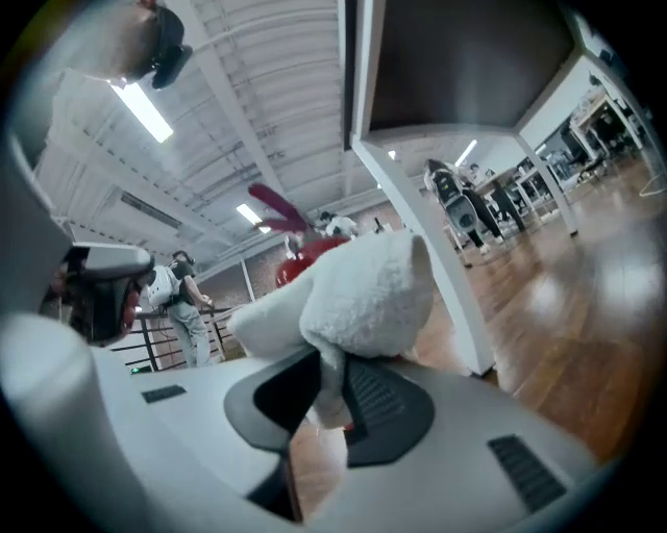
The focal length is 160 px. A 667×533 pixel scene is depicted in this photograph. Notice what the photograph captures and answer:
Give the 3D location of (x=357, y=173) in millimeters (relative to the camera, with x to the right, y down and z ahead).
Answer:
(605, -2369, 3669)

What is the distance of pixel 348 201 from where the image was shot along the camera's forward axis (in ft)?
14.12

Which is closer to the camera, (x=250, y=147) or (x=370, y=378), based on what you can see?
(x=370, y=378)

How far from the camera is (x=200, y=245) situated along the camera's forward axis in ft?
11.36

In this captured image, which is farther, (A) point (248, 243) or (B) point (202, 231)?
(A) point (248, 243)

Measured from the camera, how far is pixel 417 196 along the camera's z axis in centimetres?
31.0

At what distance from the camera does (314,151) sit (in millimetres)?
2666

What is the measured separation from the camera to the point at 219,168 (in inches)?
81.61

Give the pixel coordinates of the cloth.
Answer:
(359, 298)

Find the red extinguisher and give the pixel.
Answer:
[302, 258]

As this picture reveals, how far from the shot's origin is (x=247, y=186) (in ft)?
9.03

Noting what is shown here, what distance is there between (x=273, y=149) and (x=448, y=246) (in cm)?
308.5

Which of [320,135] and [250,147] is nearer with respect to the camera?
[250,147]

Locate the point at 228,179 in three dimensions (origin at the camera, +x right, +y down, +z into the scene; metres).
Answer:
(-1.961, -1.599, 2.381)

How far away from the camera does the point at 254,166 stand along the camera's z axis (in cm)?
240.4

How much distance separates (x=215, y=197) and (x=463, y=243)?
257.25 inches

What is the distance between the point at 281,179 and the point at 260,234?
1.75 metres

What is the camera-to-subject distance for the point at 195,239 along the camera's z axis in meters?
3.25

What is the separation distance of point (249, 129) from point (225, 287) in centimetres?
416.0
